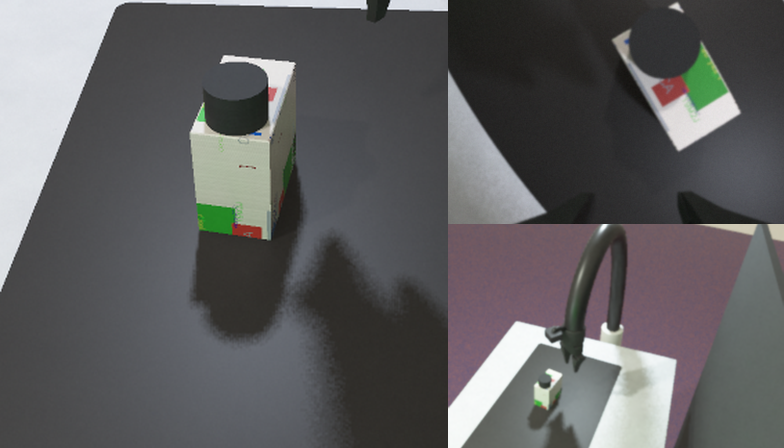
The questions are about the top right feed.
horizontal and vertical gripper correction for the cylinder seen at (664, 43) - right: 0.02 metres; up: 0.08 metres
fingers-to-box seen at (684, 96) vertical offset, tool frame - up: 0.05 metres
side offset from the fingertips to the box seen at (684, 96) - right: 0.03 metres
